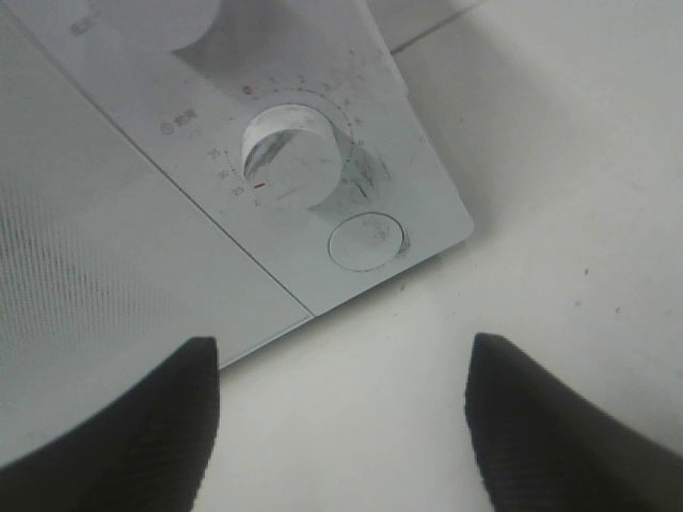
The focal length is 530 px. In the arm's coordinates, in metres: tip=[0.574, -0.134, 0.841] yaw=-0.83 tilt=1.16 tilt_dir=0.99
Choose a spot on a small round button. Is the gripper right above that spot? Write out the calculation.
Small round button: pixel (364, 242)
Spot straight below the gripper: (488, 501)
Error right in the picture: about -0.024 m
Error up in the picture: about 0.104 m
Picture right, in the arm's axes = (cos(yaw), sin(yaw)) = (cos(-0.83), sin(-0.83)) = (0.675, -0.738)
Picture up, in the arm's axes = (-sin(yaw), cos(yaw)) = (0.738, 0.675)
Move = error right * picture right + error up * picture up = -0.024 * (0.675, -0.738) + 0.104 * (0.738, 0.675) = (0.061, 0.088) m
Target = tip + move = (0.574, -0.134) + (0.061, 0.088) = (0.635, -0.046) m
Distance to move = sqrt(0.061^2 + 0.088^2) = 0.107 m
Lined up (within 0.02 m)? 0.107 >= 0.02, so no
